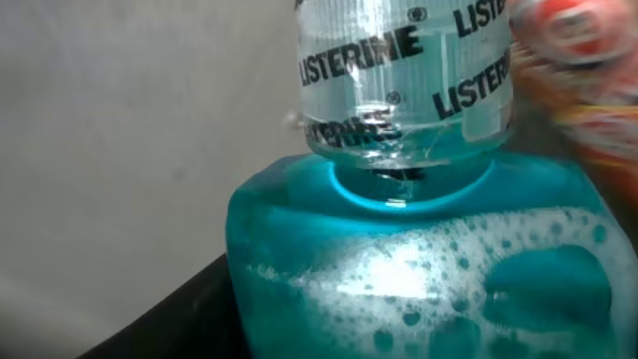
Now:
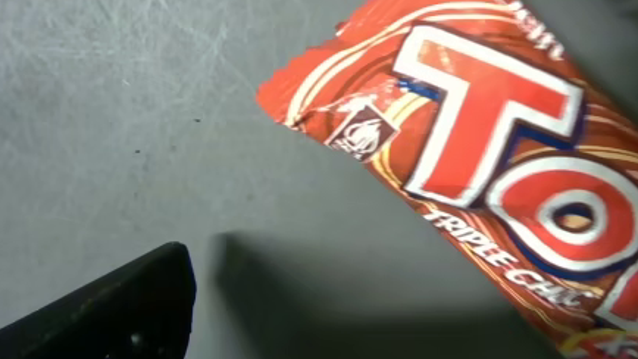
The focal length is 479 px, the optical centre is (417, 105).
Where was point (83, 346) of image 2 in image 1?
on the gripper
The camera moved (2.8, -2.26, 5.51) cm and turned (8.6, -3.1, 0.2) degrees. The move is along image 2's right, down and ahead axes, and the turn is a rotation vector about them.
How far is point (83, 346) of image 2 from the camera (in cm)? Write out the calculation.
Match in image 1: it moves with the camera, so can't triangulate
Depth by eye ≈ 6.7 cm
